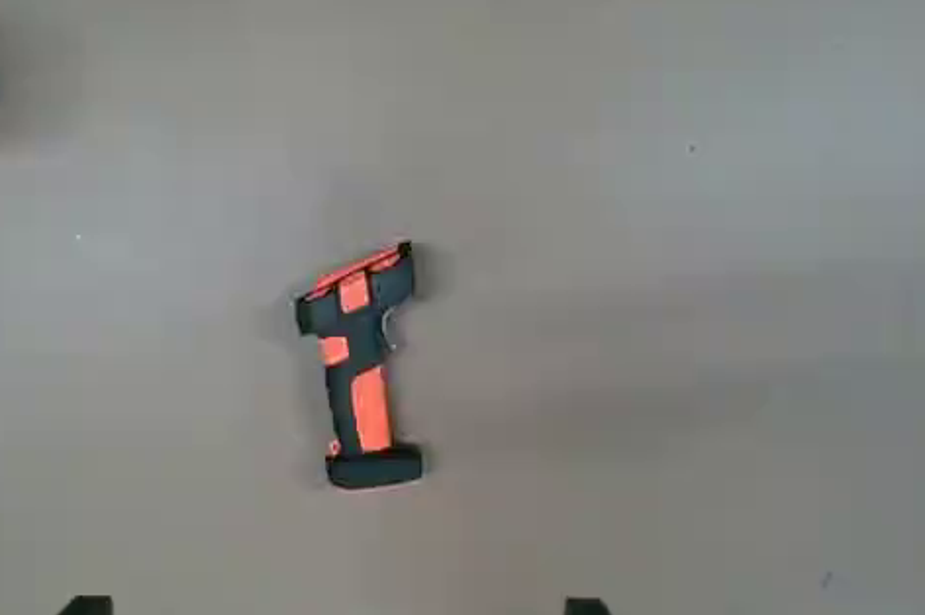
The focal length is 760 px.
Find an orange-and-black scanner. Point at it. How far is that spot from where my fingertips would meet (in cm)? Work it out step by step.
Where the fingertips would meet: at (343, 610), depth ≈ 15.6 cm
Orange-and-black scanner: at (347, 304), depth ≈ 59.5 cm
Ahead = object depth − fingertip depth = 59.5 − 15.6 = 43.9 cm
Right of the fingertips ≈ -2.0 cm
Down from the fingertips ≈ -9.7 cm
Distance = √(ahead² + right² + down²) = √(43.9² + (-2.0)² + (-9.7)²) = 45.0 cm
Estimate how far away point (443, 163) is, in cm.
62.1
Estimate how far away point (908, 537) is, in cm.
65.6
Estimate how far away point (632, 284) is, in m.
0.632
